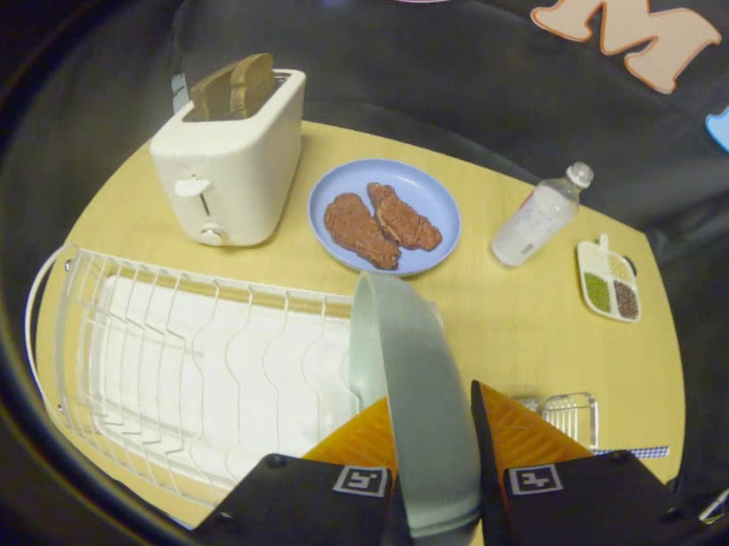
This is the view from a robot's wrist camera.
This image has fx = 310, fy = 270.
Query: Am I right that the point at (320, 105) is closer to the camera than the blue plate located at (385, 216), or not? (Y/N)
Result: N
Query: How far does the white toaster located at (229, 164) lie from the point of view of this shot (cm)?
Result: 24.8
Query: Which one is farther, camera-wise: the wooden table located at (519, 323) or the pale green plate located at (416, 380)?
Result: wooden table
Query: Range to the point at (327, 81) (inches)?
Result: 20.6
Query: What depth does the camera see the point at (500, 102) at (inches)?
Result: 18.4
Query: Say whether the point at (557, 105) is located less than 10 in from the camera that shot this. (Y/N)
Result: N
